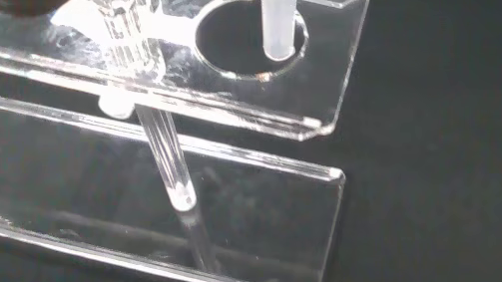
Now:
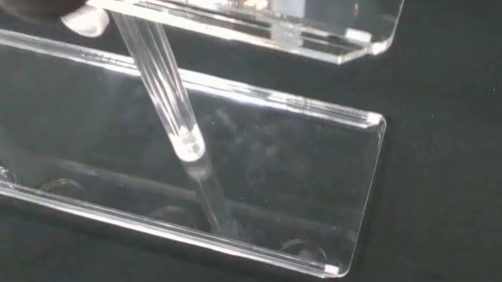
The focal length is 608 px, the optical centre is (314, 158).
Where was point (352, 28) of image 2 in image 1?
[308, 116]
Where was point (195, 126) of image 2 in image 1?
[188, 181]
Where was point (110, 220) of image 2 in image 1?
[113, 261]
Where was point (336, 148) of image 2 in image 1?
[305, 198]
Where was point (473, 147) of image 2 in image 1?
[417, 196]
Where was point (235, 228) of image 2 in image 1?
[219, 269]
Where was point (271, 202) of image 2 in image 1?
[251, 244]
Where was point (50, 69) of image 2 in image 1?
[62, 134]
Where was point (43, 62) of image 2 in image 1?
[56, 129]
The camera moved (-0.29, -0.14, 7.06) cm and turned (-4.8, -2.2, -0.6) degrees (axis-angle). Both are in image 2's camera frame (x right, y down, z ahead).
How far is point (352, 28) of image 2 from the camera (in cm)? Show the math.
Match in image 1: (308, 116)
Lens distortion: small
Corrected for the turn = (308, 116) rotated by (4.8, 2.2, 0.6) degrees = (332, 64)
Shift in y = 64 - 28 = 36 px
Pixels from centre = 64 - 158 = -94 px
Depth = (focal length * move down - pixels from centre * move ahead) / shift = (608 * (-0.14) - (-94) * 7.06) / 36 = (-85.12 - (-663.64)) / 36 = 578.52 / 36 = 16.1 cm
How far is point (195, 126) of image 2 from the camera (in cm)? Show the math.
Match in image 1: (188, 181)
Lens distortion: small
Corrected for the turn = (188, 181) rotated by (4.8, 2.2, 0.6) degrees = (212, 129)
Shift in x = 212 - 195 = 17 px
Pixels from centre = 212 - 314 = -102 px
Depth = (focal length * move right - pixels from centre * move ahead) / shift = (608 * (-0.29) - (-102) * 7.06) / 17 = (-176.32 - (-720.12)) / 17 = 543.8 / 17 = 32.0 cm
